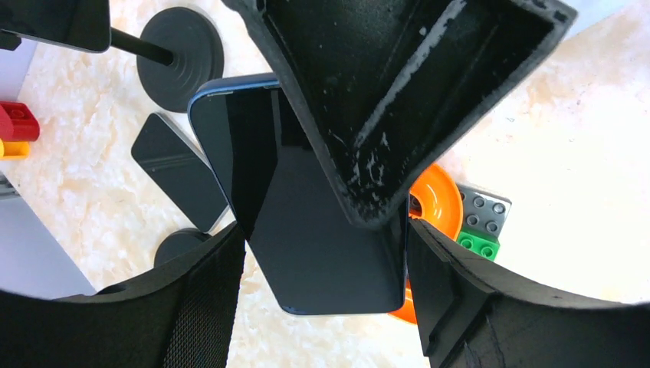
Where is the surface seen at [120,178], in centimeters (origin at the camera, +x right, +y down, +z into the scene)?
(-27.6, -0.8, 43.2)

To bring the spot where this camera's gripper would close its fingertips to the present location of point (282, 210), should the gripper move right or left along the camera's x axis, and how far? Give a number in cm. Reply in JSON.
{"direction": "left", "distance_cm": 1.9}

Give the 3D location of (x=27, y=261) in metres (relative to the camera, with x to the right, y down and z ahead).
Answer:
(-0.464, 0.118, 0.503)

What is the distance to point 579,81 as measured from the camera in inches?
9.79

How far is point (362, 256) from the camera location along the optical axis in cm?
14.6

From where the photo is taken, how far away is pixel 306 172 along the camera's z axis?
11.8 centimetres

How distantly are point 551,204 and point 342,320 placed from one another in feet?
0.732

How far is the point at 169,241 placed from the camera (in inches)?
15.62

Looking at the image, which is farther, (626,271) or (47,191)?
(47,191)

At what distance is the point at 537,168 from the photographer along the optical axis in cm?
26.5

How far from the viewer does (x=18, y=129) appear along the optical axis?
45.7 cm

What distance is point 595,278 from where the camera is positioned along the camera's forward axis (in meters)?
0.261

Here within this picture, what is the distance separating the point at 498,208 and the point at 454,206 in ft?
0.131

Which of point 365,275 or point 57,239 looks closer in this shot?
point 365,275

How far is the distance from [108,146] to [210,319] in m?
0.435

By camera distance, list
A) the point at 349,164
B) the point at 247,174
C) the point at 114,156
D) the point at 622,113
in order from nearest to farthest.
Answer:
the point at 349,164 < the point at 247,174 < the point at 622,113 < the point at 114,156

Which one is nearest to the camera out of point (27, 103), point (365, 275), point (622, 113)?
point (365, 275)

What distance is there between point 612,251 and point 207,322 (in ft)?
0.992

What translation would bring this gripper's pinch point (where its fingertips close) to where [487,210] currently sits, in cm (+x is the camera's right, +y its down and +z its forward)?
(13.0, 0.2, 12.4)

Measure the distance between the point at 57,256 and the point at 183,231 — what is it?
11.51 inches

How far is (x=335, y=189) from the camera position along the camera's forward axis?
0.332 ft

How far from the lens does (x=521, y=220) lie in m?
0.274

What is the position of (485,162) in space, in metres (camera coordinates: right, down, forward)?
(0.131, -0.018, 0.279)

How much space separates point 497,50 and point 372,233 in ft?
0.277

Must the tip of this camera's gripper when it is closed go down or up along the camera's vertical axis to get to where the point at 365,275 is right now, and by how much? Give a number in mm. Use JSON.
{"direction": "down", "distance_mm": 24}

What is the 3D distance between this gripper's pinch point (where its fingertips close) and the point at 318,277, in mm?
28

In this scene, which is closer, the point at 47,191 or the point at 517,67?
the point at 517,67
